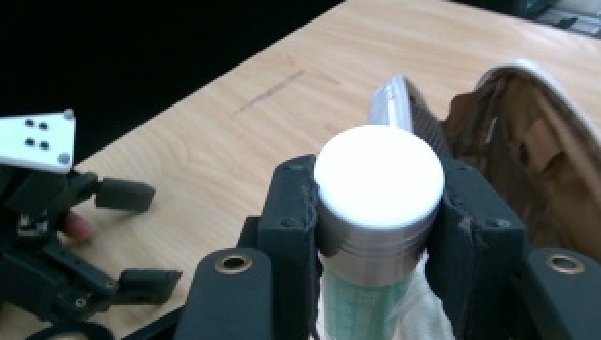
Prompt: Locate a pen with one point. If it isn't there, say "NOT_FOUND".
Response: NOT_FOUND

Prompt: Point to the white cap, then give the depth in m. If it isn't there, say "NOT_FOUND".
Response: (378, 236), 0.085 m

